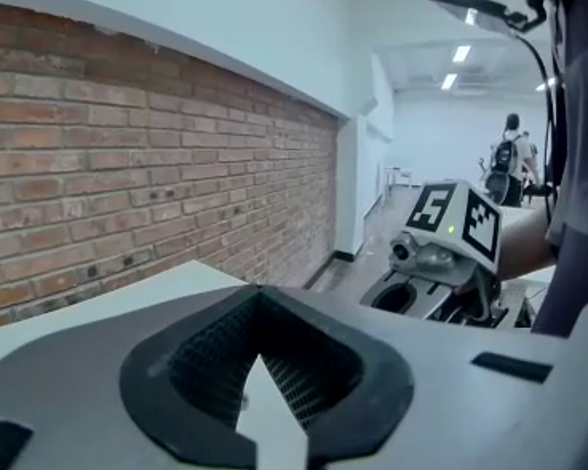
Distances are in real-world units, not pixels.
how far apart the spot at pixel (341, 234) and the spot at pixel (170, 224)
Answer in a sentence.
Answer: The straight-line distance between the spot at pixel (341, 234) and the spot at pixel (170, 224) is 1820 mm.
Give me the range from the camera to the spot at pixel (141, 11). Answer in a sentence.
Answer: The estimated depth of the spot at pixel (141, 11) from the camera is 316 mm.
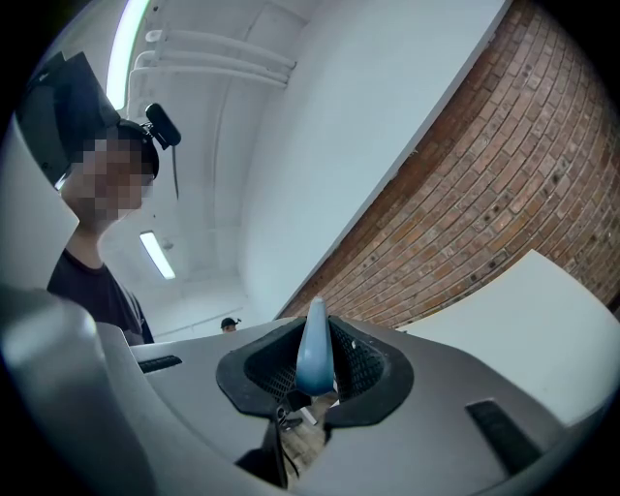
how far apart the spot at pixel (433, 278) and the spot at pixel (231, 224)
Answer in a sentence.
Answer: The straight-line distance between the spot at pixel (433, 278) and the spot at pixel (231, 224) is 2845 mm.
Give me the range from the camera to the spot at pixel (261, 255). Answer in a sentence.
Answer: The estimated depth of the spot at pixel (261, 255) from the camera is 1947 mm.
